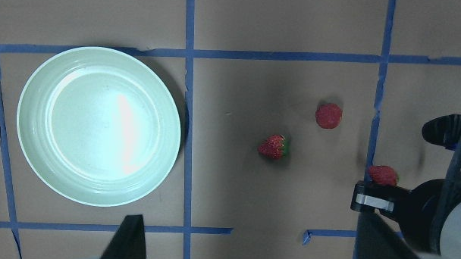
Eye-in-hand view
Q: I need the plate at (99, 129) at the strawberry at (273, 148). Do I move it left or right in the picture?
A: right
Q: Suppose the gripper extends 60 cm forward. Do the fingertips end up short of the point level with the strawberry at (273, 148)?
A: no
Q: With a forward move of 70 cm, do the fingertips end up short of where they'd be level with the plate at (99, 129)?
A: no
